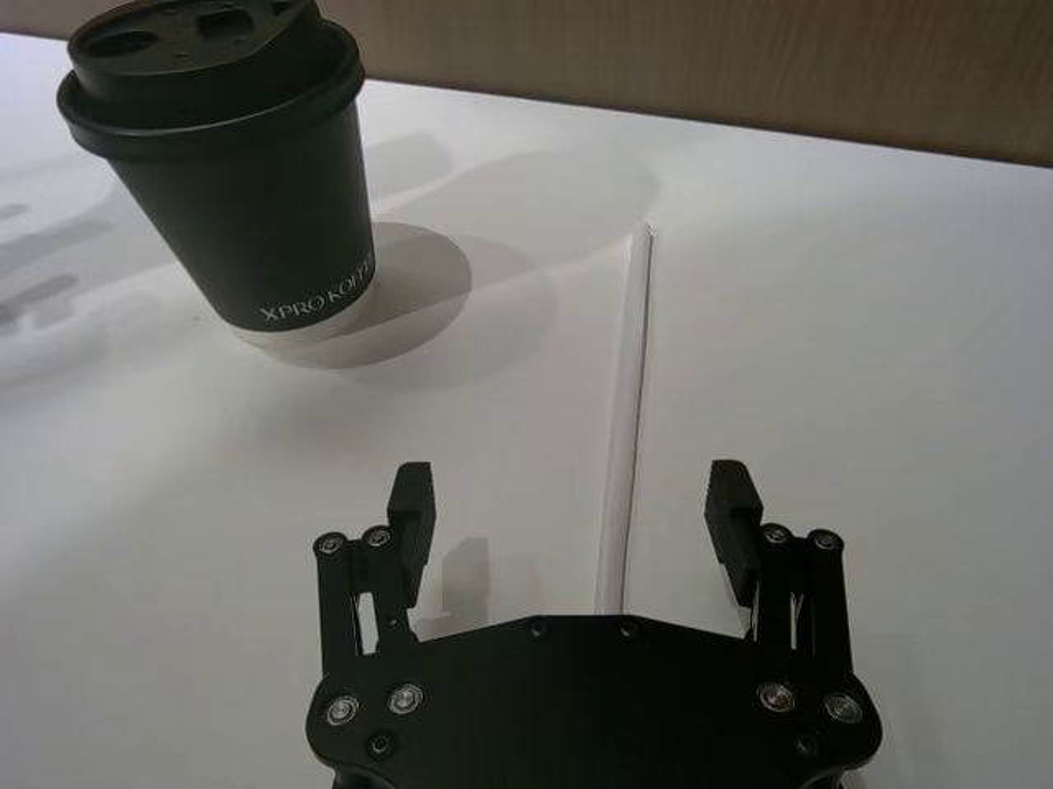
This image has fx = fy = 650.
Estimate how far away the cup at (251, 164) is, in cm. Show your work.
Actual size ≈ 7.3 cm
Edge pixels: (116, 172), (362, 158)
Size in pixels = √((362 - 116)² + (172 - 158)²) = 246 px
Depth = focal length · actual size / size in pixels = 650 · 7.3 / 246 = 19.3 cm
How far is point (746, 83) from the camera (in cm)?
33.6
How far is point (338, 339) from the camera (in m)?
0.253
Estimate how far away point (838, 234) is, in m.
0.287
